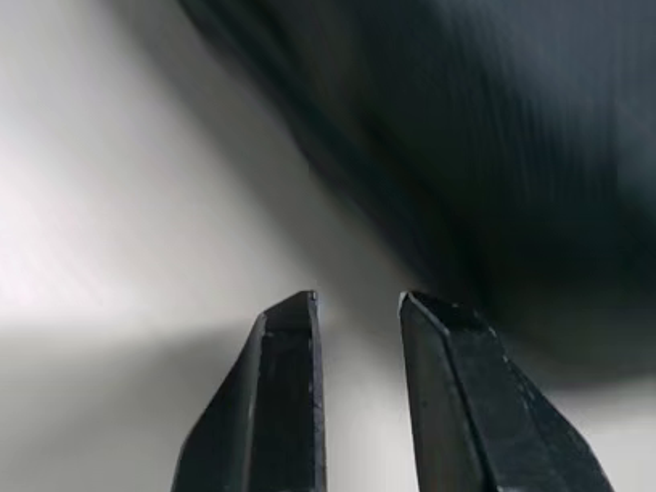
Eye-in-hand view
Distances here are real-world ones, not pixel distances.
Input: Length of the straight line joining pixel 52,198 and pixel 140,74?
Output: 1 in
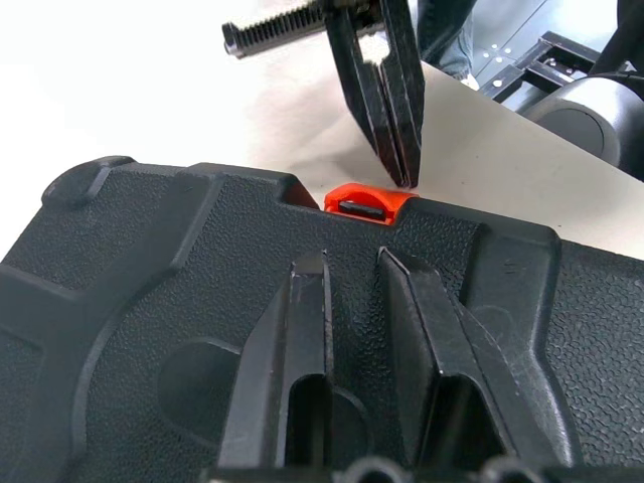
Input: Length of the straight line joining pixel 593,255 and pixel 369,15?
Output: 4 in
